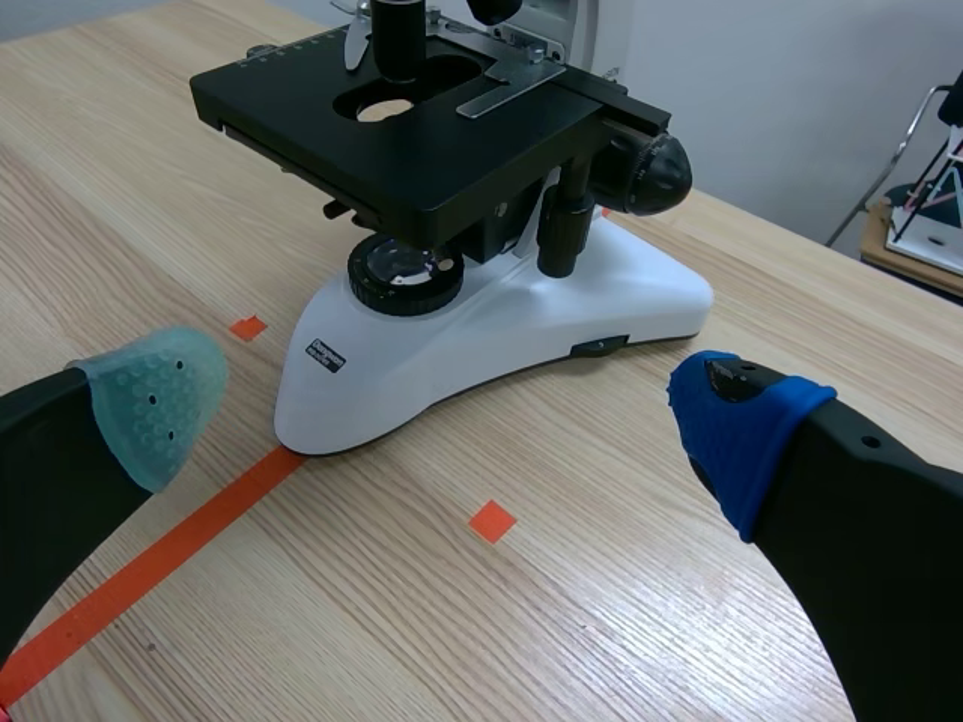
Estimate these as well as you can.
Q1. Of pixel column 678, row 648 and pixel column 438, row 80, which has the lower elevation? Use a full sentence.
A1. Of pixel column 678, row 648 and pixel column 438, row 80, pixel column 678, row 648 is lower.

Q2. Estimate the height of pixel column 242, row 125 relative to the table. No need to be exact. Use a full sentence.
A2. Relative to the table, the height of pixel column 242, row 125 is 178 mm.

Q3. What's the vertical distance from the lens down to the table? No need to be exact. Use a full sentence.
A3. The camera is 304 mm above the table.

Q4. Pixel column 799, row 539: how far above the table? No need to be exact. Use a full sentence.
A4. Measured up from the table, pixel column 799, row 539 is at 224 mm.

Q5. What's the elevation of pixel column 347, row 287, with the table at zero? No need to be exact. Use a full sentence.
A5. Measured up from the table, pixel column 347, row 287 is at 73 mm.

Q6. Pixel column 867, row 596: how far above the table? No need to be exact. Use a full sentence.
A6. Pixel column 867, row 596 is 232 mm above the table.

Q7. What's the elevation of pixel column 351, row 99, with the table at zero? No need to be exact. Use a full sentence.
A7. Relative to the table, the height of pixel column 351, row 99 is 182 mm.

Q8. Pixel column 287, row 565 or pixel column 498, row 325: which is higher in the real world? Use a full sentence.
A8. The one that's higher is pixel column 498, row 325.

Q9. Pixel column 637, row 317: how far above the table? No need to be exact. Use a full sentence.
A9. Pixel column 637, row 317 is 34 mm above the table.

